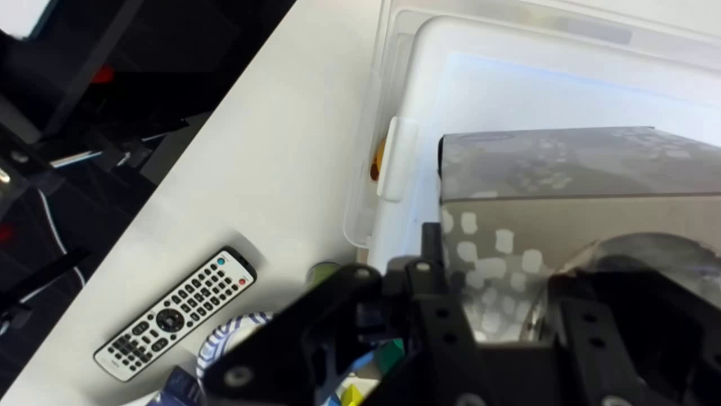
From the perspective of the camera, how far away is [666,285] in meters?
0.114

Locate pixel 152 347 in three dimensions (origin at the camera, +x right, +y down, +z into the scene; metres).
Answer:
(-0.235, 0.158, 0.460)

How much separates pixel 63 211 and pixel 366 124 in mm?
1284

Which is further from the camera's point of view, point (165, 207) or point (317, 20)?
point (165, 207)

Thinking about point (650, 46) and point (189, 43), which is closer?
point (650, 46)

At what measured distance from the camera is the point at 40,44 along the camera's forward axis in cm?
25.7

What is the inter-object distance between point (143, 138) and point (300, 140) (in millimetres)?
142

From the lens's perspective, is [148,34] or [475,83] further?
[148,34]

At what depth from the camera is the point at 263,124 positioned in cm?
41.8

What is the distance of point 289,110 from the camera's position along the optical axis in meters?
0.414

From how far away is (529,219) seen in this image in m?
0.120

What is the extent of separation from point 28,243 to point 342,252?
1.299 metres

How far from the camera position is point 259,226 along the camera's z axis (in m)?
0.447

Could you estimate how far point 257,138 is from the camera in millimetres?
421

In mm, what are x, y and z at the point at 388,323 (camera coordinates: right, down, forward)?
(7, 35, 123)

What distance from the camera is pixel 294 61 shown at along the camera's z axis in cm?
40.2

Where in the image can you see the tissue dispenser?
(564,164)
